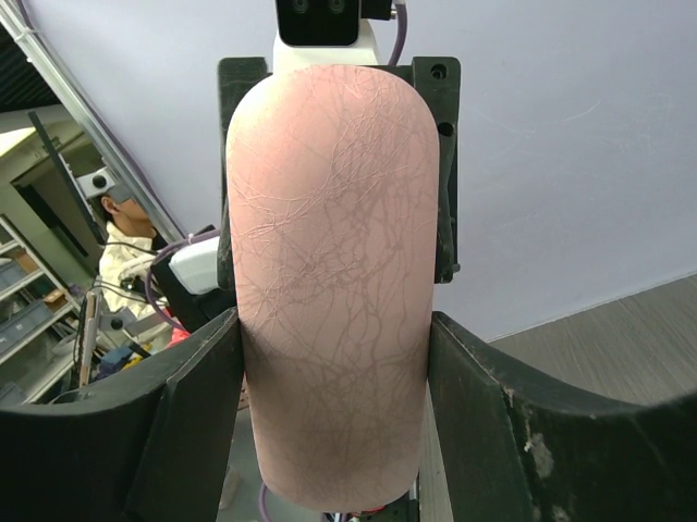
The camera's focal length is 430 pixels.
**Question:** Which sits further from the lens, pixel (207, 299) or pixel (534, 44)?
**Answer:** pixel (534, 44)

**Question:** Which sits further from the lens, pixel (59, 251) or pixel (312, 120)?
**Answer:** pixel (59, 251)

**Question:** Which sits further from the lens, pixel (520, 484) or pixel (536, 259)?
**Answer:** pixel (536, 259)

